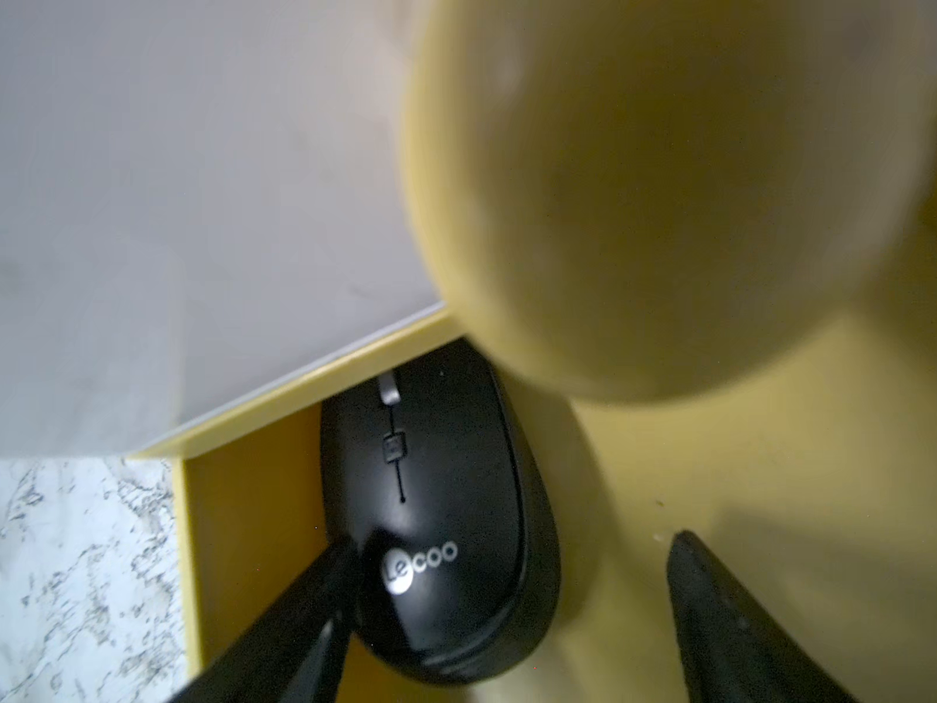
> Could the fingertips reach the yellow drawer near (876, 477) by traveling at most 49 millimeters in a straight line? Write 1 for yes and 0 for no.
0
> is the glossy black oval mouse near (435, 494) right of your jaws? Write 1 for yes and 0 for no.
0
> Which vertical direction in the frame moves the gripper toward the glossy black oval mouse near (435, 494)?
Up
